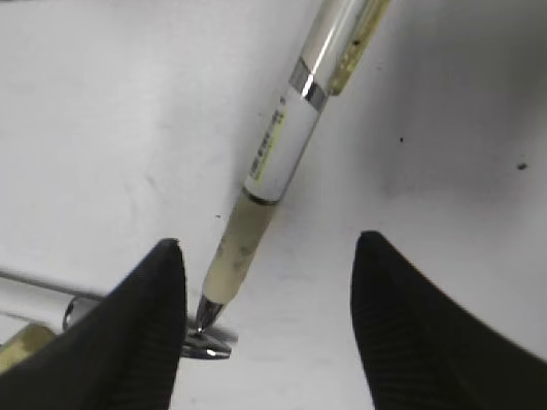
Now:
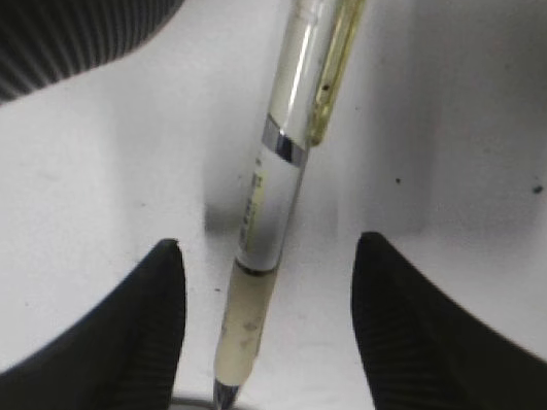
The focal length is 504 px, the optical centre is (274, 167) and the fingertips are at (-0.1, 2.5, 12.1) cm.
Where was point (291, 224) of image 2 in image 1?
[300, 163]
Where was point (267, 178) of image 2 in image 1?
[288, 116]
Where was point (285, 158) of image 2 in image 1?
[308, 100]
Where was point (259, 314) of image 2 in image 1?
[254, 240]
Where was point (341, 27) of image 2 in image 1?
out of view
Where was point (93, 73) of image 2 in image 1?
out of view
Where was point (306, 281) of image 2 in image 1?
[301, 219]
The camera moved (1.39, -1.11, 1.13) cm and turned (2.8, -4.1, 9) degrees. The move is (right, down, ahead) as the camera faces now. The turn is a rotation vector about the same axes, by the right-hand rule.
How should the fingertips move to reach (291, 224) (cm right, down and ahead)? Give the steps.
Same point in image 1: (300, 163)
Lens distortion: small
Corrected for the turn = (300, 163) rotated by (-2.8, 4.1, -9) degrees = (337, 181)
Parallax in x = 337 - 291 = 46 px
Pixels from centre = 337 - 274 = 63 px
Depth = (focal length * move right - pixels from centre * move ahead) / parallax = (504 * 1.39 - 63 * 1.13) / 46 = (700.56 - 71.19) / 46 = 629.37 / 46 = 13.7 cm
Right of the camera = (x - centre x) * depth / focal length = (291 - 274) * 13.7 / 504 = 0.5 cm
Down from the camera = (y - centre y) * depth / focal length = (224 - 167) * 13.7 / 504 = 1.5 cm
Offset = (right, down, depth) - fingertips = (0.5, 1.5, 13.7) - (-0.1, 2.5, 12.1) = (0.6, -1.0, 1.6) cm
Between the fingers? no
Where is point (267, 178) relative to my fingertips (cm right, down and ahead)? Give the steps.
Same point in image 1: (288, 116)
Lens distortion: small
Corrected for the turn = (288, 116) rotated by (-2.8, 4.1, -9) degrees = (318, 136)
Parallax in x = 318 - 267 = 51 px
Pixels from centre = 318 - 274 = 44 px
Depth = (focal length * move right - pixels from centre * move ahead) / parallax = (504 * 1.39 - 44 * 1.13) / 51 = (700.56 - 49.72) / 51 = 650.84 / 51 = 12.8 cm
Right of the camera = (x - centre x) * depth / focal length = (267 - 274) * 12.8 / 504 = -0.2 cm
Down from the camera = (y - centre y) * depth / focal length = (178 - 167) * 12.8 / 504 = 0.3 cm
Offset = (right, down, depth) - fingertips = (-0.2, 0.3, 12.8) - (-0.1, 2.5, 12.1) = (-0.1, -2.2, 0.7) cm
Between the fingers? no
